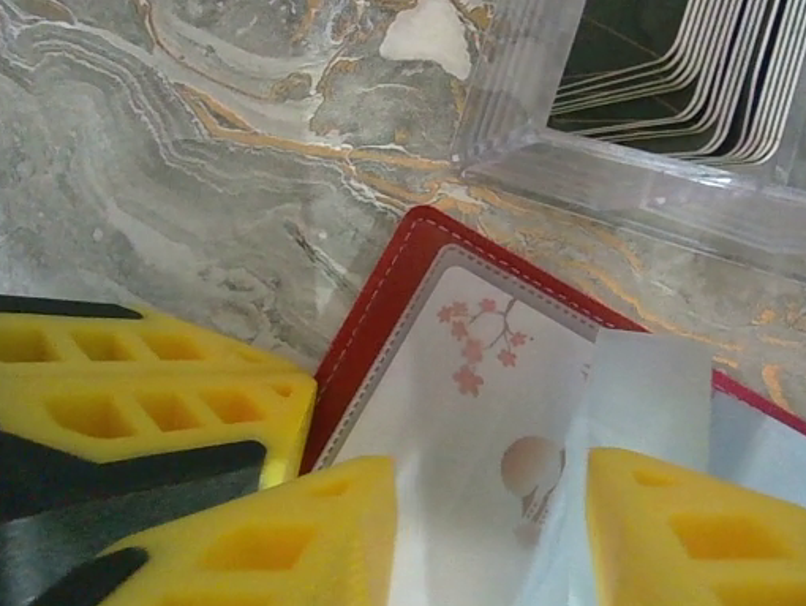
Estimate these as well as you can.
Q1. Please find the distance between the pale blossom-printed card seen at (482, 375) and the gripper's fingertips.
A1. 4.3cm

